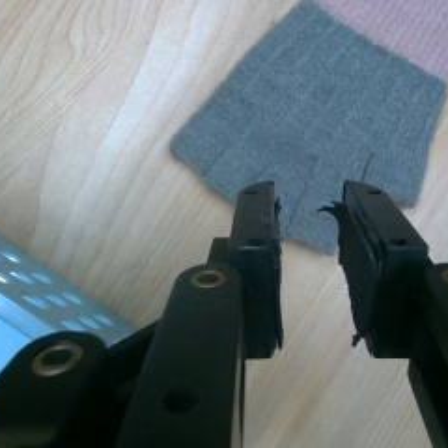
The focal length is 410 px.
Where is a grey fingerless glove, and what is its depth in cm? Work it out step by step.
Position in the image: (318, 112)
Opposite edges: (272, 30), (427, 164)
Size in pixels = sqrt((427 - 272)^2 + (164 - 30)^2) = 205 px
Physical size ≈ 10.3 cm
Distance = focal length * physical size / size in pixels = 410 * 10.3 / 205 = 20.6 cm
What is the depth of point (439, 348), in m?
0.07
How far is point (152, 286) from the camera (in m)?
0.19
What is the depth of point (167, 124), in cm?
19.6
